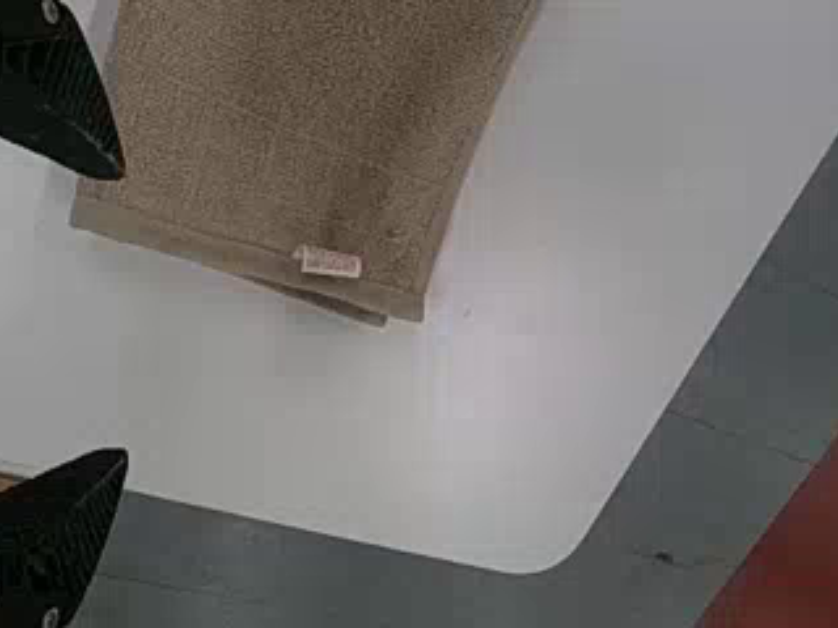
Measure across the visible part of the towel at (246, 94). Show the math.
True span ≈ 16.4 cm
Endpoints: (114, 51), (467, 167)
Span in the image = √((467 - 114)² + (167 - 51)²) = 372 px
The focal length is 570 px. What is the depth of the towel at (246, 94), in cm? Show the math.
Depth = focal length × true span / span in the image = 570 × 16.4 / 372 = 25.1 cm
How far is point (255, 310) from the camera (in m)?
0.29
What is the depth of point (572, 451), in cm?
35.9
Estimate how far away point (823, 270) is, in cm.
138.8
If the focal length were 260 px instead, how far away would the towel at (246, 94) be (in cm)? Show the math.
Depth = focal length × true span / span in the image = 260 × 16.4 / 372 = 11.5 cm
